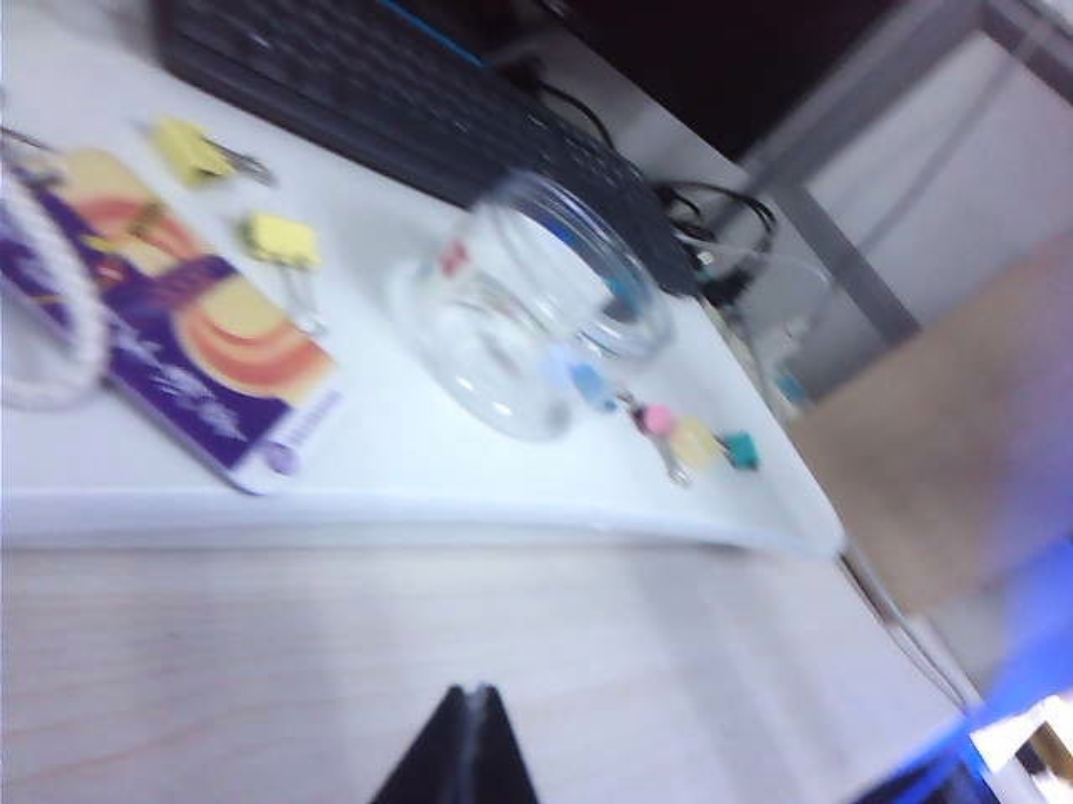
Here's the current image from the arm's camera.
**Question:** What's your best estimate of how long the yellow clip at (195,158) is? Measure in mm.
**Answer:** 27

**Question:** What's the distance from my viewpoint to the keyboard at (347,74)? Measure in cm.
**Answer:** 36.8

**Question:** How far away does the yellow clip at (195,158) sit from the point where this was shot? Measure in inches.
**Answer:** 10.4

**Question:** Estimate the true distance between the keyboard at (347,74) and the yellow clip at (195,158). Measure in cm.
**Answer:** 12.9

